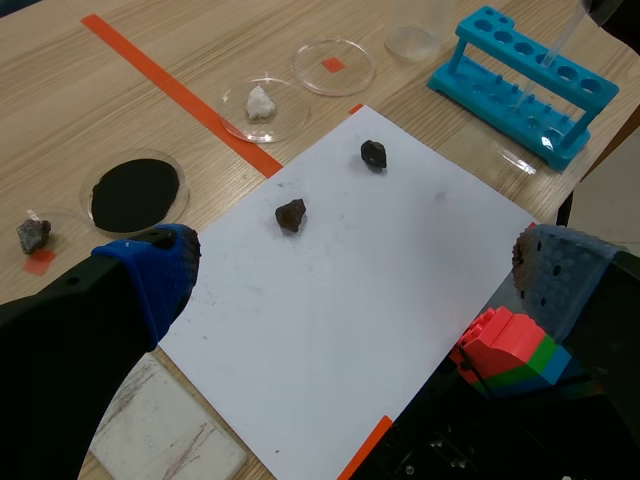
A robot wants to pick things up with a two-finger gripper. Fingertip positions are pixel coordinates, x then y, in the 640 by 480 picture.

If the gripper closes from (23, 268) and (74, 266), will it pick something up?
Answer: No

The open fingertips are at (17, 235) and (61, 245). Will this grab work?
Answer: Yes

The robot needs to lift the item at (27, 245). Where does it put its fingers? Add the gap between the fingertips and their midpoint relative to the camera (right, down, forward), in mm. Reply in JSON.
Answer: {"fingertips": [[15, 239], [63, 241]], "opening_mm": 38, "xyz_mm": [-227, -5, 311]}

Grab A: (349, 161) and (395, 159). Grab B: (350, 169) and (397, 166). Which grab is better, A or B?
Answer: A

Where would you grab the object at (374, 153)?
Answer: [[348, 155], [397, 165]]

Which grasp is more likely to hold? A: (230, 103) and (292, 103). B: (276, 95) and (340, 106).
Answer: A

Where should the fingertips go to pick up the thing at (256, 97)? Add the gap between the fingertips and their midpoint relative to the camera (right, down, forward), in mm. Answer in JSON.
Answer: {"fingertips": [[238, 105], [284, 106]], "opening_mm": 47, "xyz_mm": [-62, -142, 395]}

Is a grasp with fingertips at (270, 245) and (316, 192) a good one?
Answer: Yes

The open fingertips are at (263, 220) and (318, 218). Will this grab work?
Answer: Yes

